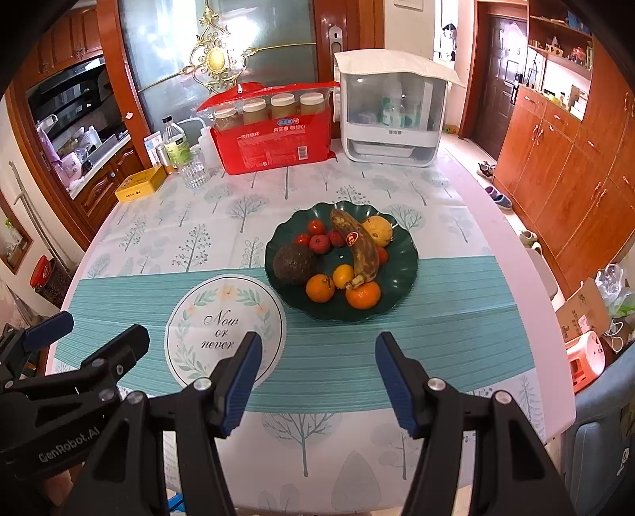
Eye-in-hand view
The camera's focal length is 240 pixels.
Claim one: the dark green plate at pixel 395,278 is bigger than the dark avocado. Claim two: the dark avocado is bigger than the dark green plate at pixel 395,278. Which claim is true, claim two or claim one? Claim one.
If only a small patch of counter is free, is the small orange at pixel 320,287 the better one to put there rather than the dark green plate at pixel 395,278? Yes.
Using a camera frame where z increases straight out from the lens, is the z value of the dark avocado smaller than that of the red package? Yes.
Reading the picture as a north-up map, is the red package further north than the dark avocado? Yes.
